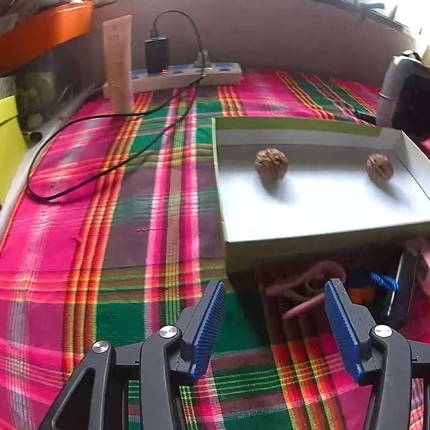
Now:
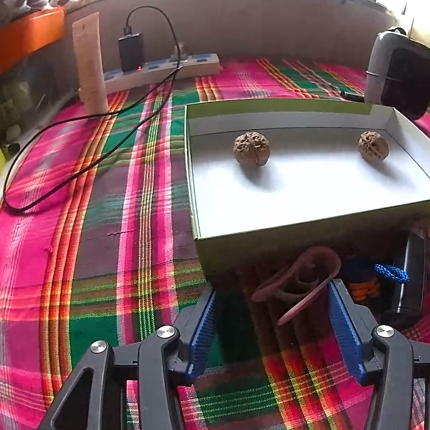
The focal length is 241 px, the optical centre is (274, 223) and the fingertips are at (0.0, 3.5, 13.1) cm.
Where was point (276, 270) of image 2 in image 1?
[289, 274]
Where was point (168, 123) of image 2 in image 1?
[193, 130]
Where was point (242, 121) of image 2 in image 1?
[264, 136]
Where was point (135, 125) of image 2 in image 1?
[162, 129]
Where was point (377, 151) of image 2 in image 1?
[383, 173]
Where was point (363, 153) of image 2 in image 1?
[370, 174]
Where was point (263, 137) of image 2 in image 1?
[282, 155]
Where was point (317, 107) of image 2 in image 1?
[332, 127]
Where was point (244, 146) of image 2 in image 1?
[265, 161]
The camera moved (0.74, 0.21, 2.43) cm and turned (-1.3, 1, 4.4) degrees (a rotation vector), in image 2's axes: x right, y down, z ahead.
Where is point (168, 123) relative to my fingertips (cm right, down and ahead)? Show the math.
Same point in image 1: (193, 130)
Lens distortion: too large to triangulate
Estimated depth ≈ 22.3 cm
Right of the camera ≈ -11.4 cm
Down from the camera ≈ -10.7 cm
From the fingertips = (right, down, depth) − fingertips = (-11.4, -10.7, 22.3) − (0.0, 3.5, 13.1) = (-11.4, -14.2, 9.2) cm
Is that point where the fingertips would close? no
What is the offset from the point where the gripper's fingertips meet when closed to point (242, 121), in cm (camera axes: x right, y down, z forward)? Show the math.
Same point in image 1: (264, 136)
Lens distortion: too large to triangulate
Estimated depth ≈ 21.3 cm
Right of the camera ≈ -3.0 cm
Down from the camera ≈ -9.8 cm
From the fingertips = (right, down, depth) − fingertips = (-3.0, -9.8, 21.3) − (0.0, 3.5, 13.1) = (-3.0, -13.3, 8.2) cm
Is that point where the fingertips would close? no
